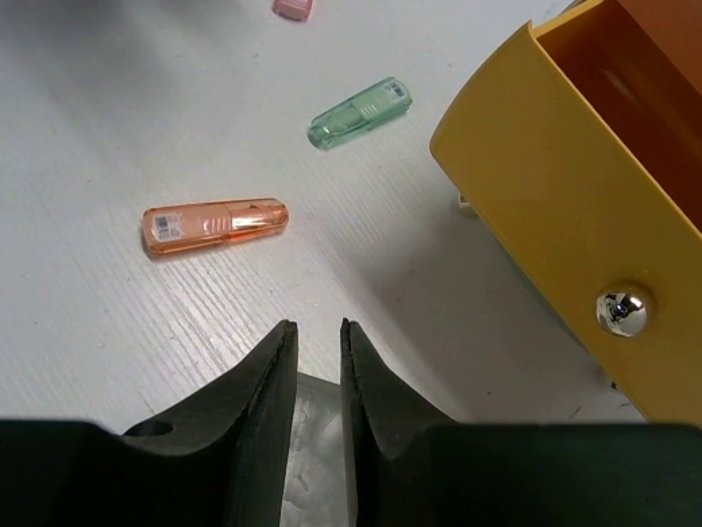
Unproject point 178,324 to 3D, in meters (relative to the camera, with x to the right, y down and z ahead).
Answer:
(-0.095, 0.034, 0.289)

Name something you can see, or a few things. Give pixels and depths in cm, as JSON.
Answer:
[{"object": "grey foil packet", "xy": [317, 470], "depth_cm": 27.4}, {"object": "yellow drawer", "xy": [583, 241], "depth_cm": 21.9}]

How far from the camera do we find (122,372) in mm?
271

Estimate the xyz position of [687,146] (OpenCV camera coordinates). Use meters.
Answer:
(0.154, -0.053, 0.243)

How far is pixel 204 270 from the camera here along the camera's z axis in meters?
0.30

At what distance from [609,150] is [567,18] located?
0.192 feet

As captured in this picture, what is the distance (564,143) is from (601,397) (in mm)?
225

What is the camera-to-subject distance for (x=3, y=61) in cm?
31.3

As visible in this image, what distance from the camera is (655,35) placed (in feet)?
0.72

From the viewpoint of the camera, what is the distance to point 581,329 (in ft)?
0.80

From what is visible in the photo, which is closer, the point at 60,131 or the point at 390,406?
the point at 390,406

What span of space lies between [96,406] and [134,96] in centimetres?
19.1

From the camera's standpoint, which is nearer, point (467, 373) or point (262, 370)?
point (262, 370)

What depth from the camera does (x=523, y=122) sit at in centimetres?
21.4

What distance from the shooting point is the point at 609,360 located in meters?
0.24

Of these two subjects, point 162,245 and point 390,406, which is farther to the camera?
point 162,245

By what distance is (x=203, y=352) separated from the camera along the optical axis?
28.7cm

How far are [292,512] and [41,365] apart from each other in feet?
0.48
